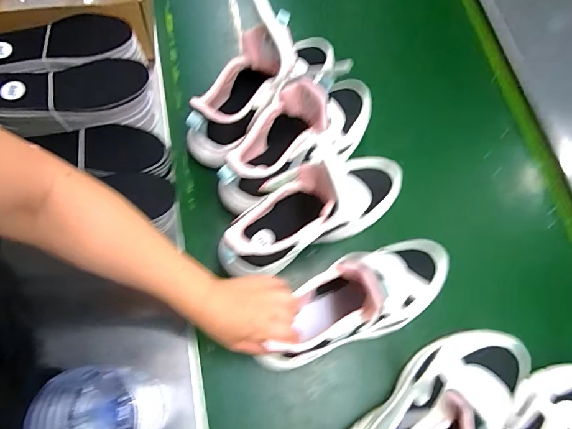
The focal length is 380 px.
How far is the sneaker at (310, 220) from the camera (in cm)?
46.7
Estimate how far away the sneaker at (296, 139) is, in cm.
48.8
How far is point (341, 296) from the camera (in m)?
0.39
